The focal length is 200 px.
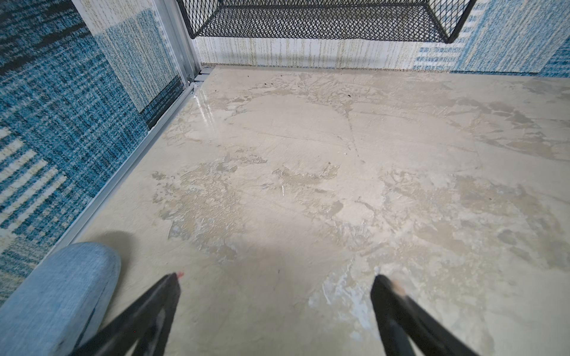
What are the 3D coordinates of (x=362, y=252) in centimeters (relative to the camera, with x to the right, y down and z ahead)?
(7.5, 6.4, 16.8)

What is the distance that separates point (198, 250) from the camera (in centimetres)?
17.8

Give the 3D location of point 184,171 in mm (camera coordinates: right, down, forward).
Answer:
(-105, 0, 237)

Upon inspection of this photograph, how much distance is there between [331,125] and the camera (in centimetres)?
27.1

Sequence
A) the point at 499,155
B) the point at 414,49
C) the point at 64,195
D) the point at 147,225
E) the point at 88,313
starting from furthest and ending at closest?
the point at 414,49
the point at 64,195
the point at 499,155
the point at 147,225
the point at 88,313

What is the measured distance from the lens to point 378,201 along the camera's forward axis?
197 millimetres

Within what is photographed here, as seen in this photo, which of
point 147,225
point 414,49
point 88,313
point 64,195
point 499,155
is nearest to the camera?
point 88,313

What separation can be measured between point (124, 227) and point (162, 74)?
0.30 metres

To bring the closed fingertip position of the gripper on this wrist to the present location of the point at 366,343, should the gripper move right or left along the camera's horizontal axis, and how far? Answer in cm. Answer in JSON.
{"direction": "right", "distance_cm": 6.3}

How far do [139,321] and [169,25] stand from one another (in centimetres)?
46.0

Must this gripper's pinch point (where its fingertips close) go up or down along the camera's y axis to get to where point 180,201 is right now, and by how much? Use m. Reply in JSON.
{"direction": "up", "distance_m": 0.022}

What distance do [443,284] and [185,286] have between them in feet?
0.66

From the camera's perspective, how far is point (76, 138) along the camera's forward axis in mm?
256

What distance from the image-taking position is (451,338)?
6.4cm

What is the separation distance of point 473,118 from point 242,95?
328mm

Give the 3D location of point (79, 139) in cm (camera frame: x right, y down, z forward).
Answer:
(-25.1, -3.9, 25.9)

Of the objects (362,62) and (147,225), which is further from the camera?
(362,62)

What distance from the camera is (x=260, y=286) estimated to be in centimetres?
15.8

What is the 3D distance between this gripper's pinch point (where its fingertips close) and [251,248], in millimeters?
86

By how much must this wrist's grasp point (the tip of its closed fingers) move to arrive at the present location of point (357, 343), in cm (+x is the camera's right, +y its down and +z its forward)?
(5.7, 5.6, 4.0)

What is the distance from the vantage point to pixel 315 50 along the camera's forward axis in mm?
376

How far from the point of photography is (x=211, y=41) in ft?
1.33

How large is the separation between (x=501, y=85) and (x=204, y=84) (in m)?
0.48

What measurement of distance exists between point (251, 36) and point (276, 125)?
115 mm

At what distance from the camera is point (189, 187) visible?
8.74 inches

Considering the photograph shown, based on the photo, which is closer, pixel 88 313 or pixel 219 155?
pixel 88 313

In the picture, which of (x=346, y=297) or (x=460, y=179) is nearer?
(x=346, y=297)
